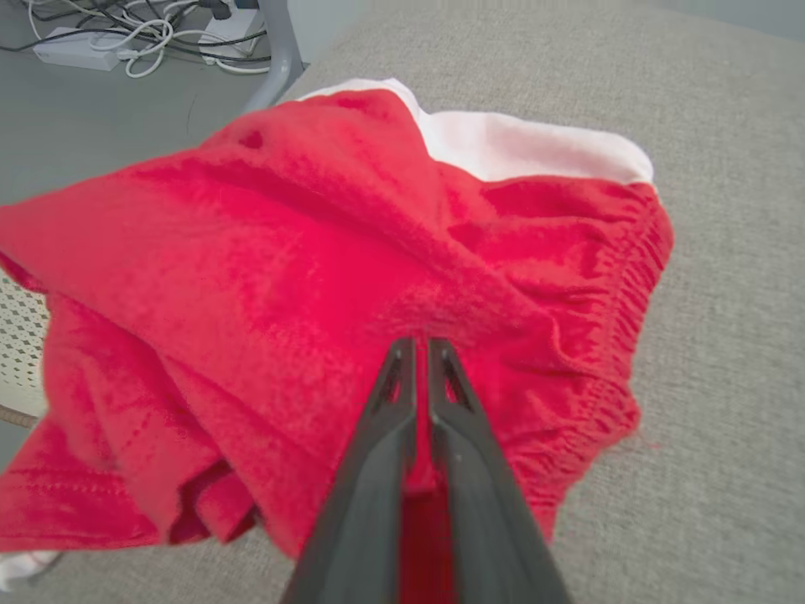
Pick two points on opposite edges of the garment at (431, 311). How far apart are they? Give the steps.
Physical size ≈ 15.8 cm
Edges: (44, 347), (652, 292)
Size in pixels = √((652 - 44)² + (347 - 292)²) = 610 px
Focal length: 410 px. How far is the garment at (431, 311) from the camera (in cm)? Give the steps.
Depth = focal length · physical size / size in pixels = 410 · 15.8 / 610 = 10.6 cm
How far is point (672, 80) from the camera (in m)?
0.197
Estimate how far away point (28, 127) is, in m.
0.751
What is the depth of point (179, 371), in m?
0.092
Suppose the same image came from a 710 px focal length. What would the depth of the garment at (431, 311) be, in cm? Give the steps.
Depth = focal length · physical size / size in pixels = 710 · 15.8 / 610 = 18.4 cm
